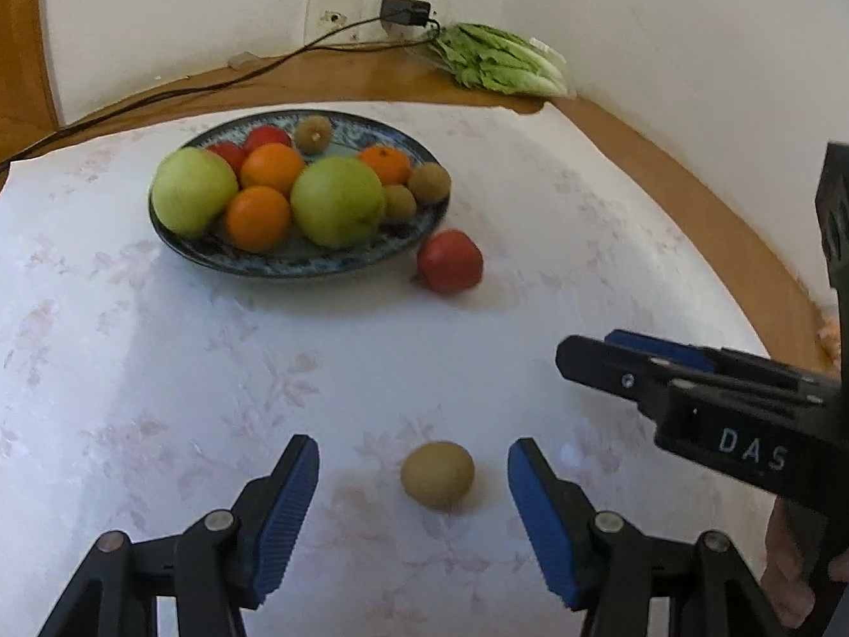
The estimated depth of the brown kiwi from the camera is 5.0 inches.
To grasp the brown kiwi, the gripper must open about 1.0 inches.
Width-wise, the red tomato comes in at 1.3 inches.
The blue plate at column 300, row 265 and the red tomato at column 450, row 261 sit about 2.8 inches from each other.
